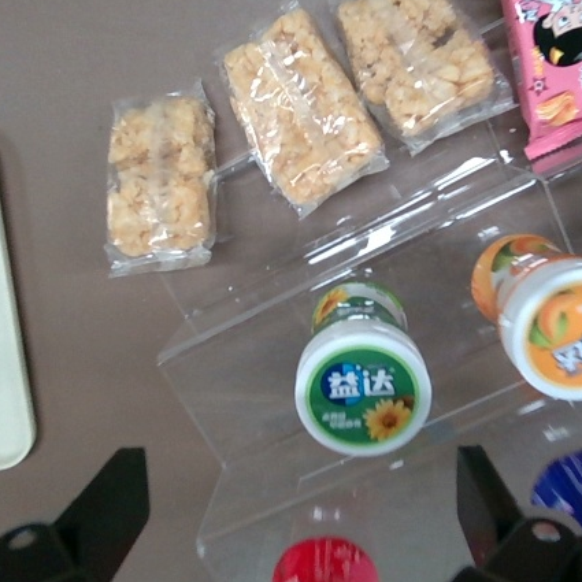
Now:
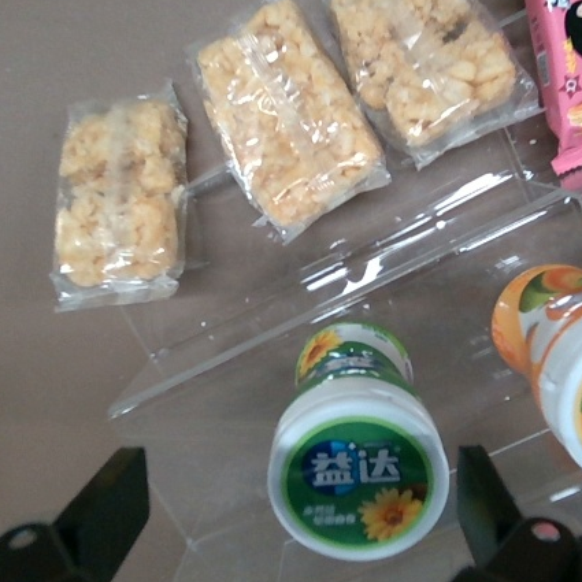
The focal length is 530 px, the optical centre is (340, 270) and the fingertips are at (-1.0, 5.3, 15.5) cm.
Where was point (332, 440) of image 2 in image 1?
[343, 363]
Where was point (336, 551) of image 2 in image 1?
[347, 448]
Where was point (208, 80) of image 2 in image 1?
[233, 79]
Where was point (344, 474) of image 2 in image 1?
[352, 389]
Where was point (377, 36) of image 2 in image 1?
[377, 42]
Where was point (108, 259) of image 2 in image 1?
[153, 233]
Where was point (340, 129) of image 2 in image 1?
[346, 122]
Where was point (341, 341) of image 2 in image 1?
[349, 296]
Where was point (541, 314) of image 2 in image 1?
[506, 272]
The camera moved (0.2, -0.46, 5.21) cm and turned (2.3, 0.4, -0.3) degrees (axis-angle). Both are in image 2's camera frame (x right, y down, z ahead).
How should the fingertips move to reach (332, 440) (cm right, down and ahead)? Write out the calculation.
Match in image 1: (343, 363)
Lens distortion: small
Corrected for the turn = (343, 363) rotated by (-2.3, -0.4, 0.3) degrees = (339, 385)
Parallax in y = 385 - 440 = -55 px
Pixels from centre = 385 - 270 = 115 px
Depth = (focal length * move down - pixels from centre * move ahead) / parallax = (530 * (-0.46) - 115 * 5.21) / (-55) = (-243.8 - 599.15) / (-55) = -842.95 / (-55) = 15.3 cm
Right of the camera = (x - centre x) * depth / focal length = (332 - 340) * 15.3 / 530 = -0.2 cm
Down from the camera = (y - centre y) * depth / focal length = (440 - 270) * 15.3 / 530 = 4.9 cm
Offset = (right, down, depth) - fingertips = (-0.2, 4.9, 15.3) - (-1.0, 5.3, 15.5) = (0.8, -0.4, -0.2) cm
Is that point where the fingertips would close? yes
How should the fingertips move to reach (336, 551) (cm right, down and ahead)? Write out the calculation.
Match in image 1: (347, 448)
Lens distortion: small
Corrected for the turn = (347, 448) rotated by (-2.3, -0.4, 0.3) degrees = (342, 472)
Parallax in y = 472 - 551 = -79 px
Pixels from centre = 472 - 270 = 202 px
Depth = (focal length * move down - pixels from centre * move ahead) / parallax = (530 * (-0.46) - 202 * 5.21) / (-79) = (-243.8 - 1052.42) / (-79) = -1296.22 / (-79) = 16.4 cm
Right of the camera = (x - centre x) * depth / focal length = (336 - 340) * 16.4 / 530 = -0.1 cm
Down from the camera = (y - centre y) * depth / focal length = (551 - 270) * 16.4 / 530 = 8.7 cm
Offset = (right, down, depth) - fingertips = (-0.1, 8.7, 16.4) - (-1.0, 5.3, 15.5) = (0.9, 3.4, 0.9) cm
Is that point where the fingertips would close? no
